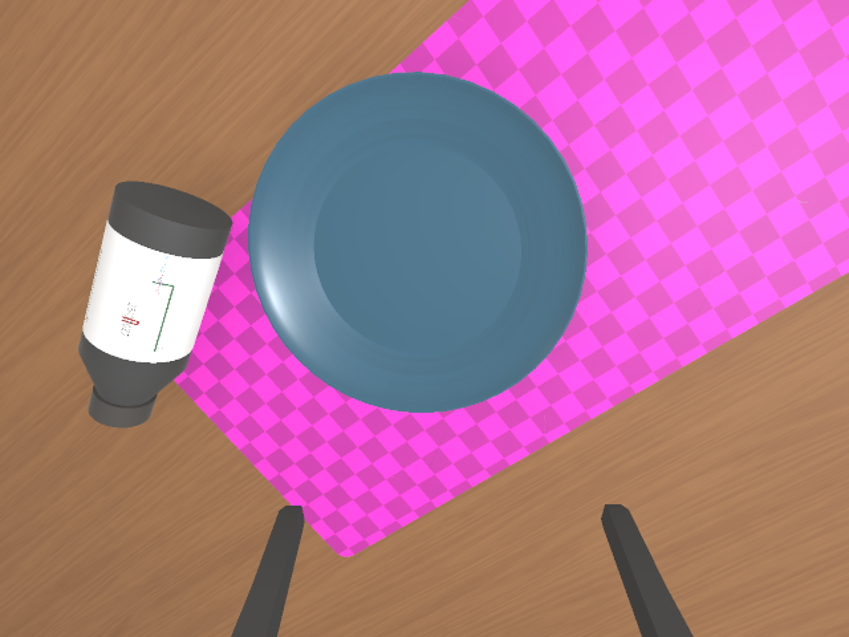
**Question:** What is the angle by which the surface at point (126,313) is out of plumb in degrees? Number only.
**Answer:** 80

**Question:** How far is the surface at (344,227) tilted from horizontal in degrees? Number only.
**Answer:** 0

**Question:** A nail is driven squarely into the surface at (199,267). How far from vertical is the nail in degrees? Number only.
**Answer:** 68

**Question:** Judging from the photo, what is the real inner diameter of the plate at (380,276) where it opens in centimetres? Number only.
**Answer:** 16

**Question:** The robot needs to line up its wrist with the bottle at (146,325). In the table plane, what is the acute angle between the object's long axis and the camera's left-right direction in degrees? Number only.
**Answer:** 65

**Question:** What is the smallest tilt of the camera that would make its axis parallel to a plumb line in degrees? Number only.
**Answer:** 19

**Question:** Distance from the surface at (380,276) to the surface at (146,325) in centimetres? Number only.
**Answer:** 11

